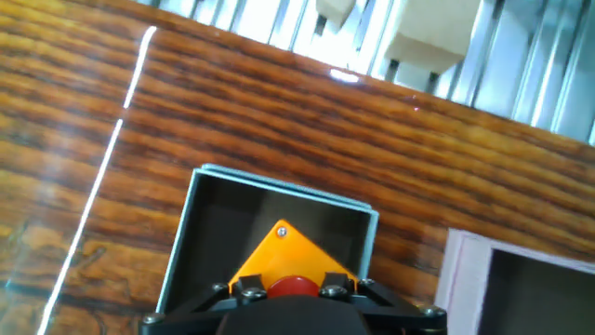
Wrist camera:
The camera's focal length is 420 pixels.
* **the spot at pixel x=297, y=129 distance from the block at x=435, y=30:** 147 mm
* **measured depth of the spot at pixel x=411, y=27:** 352 mm
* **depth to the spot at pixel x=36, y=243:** 389 mm
